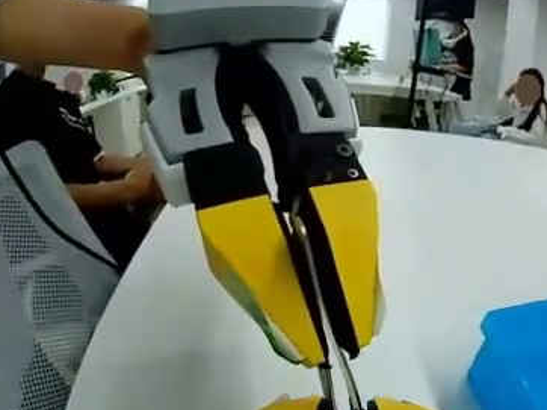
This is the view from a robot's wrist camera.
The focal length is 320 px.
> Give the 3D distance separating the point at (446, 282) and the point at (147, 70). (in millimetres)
263 millimeters.
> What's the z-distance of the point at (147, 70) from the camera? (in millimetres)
115 millimeters.
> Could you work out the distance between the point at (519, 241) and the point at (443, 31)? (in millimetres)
1756 millimeters.
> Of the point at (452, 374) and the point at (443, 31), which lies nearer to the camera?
The point at (452, 374).
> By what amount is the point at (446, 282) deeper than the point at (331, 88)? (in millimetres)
118 millimeters.
